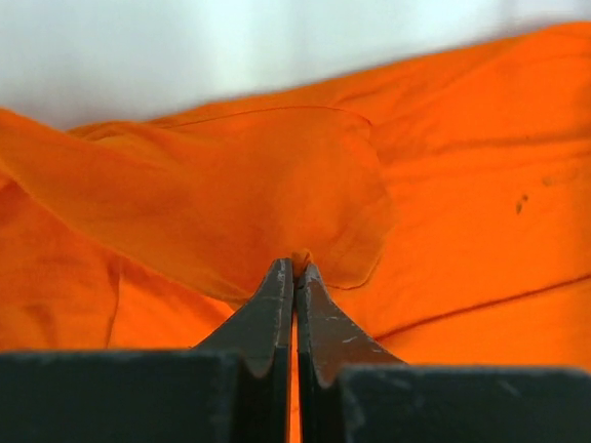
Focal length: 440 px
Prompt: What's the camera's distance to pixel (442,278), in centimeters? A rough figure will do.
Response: 32 cm

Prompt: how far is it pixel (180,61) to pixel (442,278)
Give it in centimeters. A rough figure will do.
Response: 23 cm

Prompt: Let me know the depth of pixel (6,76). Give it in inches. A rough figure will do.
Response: 9 in

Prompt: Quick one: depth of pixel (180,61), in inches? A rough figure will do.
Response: 10 in

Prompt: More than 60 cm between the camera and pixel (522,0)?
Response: no

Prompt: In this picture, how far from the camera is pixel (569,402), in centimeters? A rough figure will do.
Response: 3 cm

